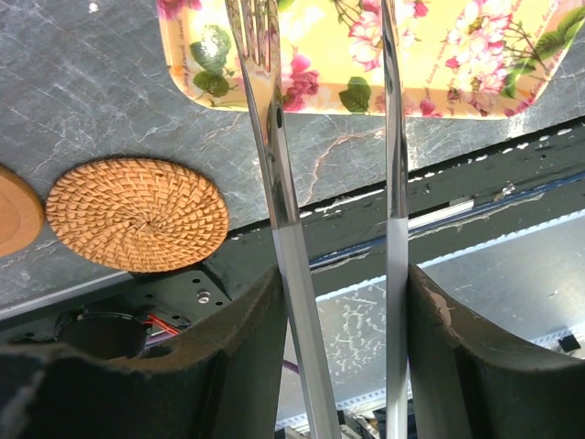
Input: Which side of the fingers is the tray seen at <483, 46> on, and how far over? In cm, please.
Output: right 7.8 cm
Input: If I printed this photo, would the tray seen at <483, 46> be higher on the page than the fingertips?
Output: yes
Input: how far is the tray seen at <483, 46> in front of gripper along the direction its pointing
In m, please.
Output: about 0.139 m
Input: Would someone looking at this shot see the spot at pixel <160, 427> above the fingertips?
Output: no
